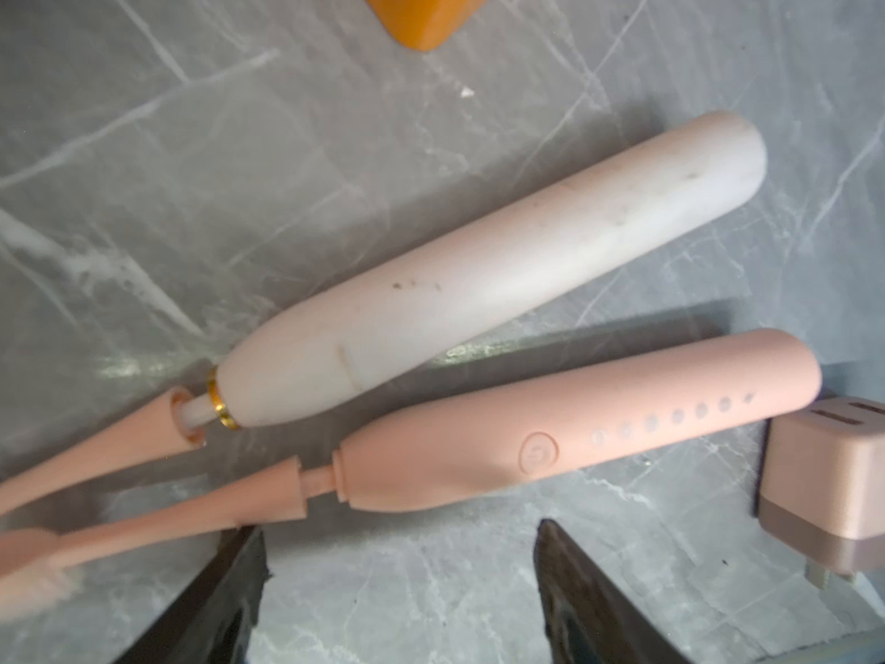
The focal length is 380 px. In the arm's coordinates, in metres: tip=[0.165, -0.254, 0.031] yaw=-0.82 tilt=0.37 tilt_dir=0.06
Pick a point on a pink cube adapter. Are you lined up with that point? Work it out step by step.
Pink cube adapter: pixel (847, 480)
Spot straight below the gripper: (388, 496)
Error right in the picture ~ 0.139 m
Error up in the picture ~ 0.001 m
Picture right, in the arm's axes = (cos(yaw), sin(yaw)) = (cos(-0.82), sin(-0.82)) = (0.682, -0.731)
Picture up, in the arm's axes = (-sin(yaw), cos(yaw)) = (0.731, 0.682)
Move = error right * picture right + error up * picture up = 0.139 * (0.682, -0.731) + 0.001 * (0.731, 0.682) = (0.096, -0.101) m
New position = tip + move = (0.165, -0.254) + (0.096, -0.101) = (0.261, -0.355) m
Length of the move = sqrt(0.096**2 + (-0.101)**2) = 0.139 m
Lined up (within 0.02 m)? 0.139 >= 0.02, so no
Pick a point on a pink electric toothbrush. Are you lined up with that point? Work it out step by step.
Pink electric toothbrush: pixel (577, 440)
Spot straight below the gripper: (388, 496)
Error right in the picture ~ 0.044 m
Error up in the picture ~ 0.023 m
Picture right, in the arm's axes = (cos(yaw), sin(yaw)) = (cos(-0.82), sin(-0.82)) = (0.682, -0.731)
Picture up, in the arm's axes = (-sin(yaw), cos(yaw)) = (0.731, 0.682)
Move = error right * picture right + error up * picture up = 0.044 * (0.682, -0.731) + 0.023 * (0.731, 0.682) = (0.047, -0.016) m
New position = tip + move = (0.165, -0.254) + (0.047, -0.016) = (0.212, -0.270) m
Length of the move = sqrt(0.047**2 + (-0.016)**2) = 0.050 m
Lined up (within 0.02 m)? 0.050 >= 0.02, so no
